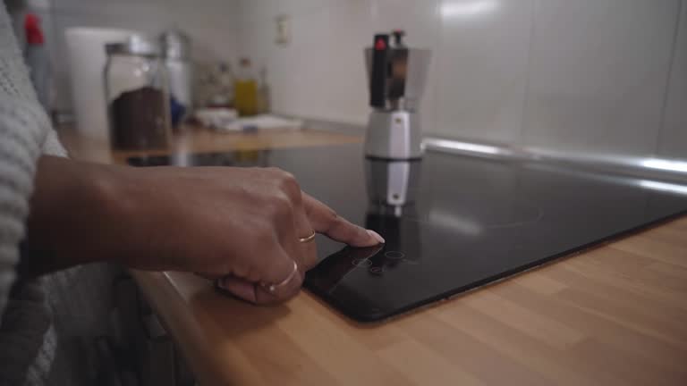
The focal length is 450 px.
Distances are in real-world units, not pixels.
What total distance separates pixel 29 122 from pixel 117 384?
1.60 ft

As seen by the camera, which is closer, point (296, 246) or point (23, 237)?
point (23, 237)

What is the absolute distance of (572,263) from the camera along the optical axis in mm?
395

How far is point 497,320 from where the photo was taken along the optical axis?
0.97ft

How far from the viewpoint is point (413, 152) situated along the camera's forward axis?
91cm

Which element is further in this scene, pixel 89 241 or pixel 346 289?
pixel 346 289

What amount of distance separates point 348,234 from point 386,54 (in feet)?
1.65

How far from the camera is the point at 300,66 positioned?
154 cm

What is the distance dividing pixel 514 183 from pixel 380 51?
0.33 m

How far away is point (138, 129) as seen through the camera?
1050mm

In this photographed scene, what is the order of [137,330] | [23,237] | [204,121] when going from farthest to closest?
[204,121] > [137,330] > [23,237]

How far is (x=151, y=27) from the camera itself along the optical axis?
1.75m

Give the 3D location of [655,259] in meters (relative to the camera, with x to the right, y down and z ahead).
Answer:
(0.28, 0.06, 0.41)

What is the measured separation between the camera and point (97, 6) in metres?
1.63

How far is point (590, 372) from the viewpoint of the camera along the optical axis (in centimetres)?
24

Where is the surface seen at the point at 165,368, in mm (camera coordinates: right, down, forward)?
(-176, 173, 441)

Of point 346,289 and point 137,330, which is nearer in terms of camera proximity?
point 346,289

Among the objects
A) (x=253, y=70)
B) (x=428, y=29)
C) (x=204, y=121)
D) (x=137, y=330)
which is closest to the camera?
(x=137, y=330)

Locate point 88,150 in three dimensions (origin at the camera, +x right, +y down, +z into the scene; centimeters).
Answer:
(-59, -10, 103)

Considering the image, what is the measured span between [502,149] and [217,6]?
1.46 metres

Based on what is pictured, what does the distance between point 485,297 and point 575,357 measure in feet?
0.26

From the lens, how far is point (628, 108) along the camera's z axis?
0.72 meters

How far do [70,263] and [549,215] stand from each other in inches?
19.3
